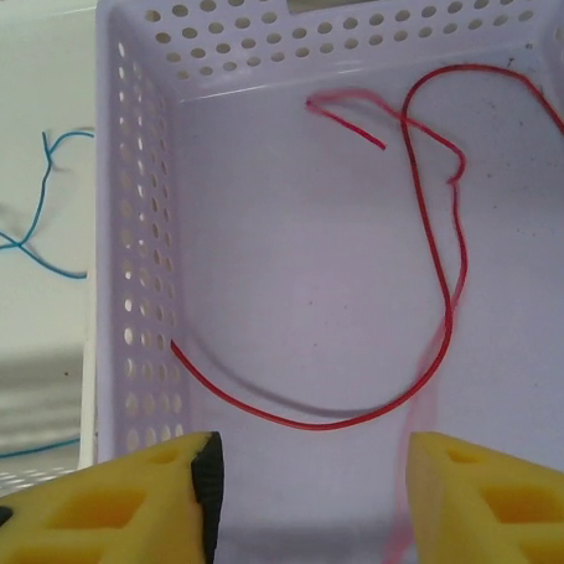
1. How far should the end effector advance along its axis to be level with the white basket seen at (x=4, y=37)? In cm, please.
31.4
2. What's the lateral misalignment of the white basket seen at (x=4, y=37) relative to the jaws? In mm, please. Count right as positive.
-218
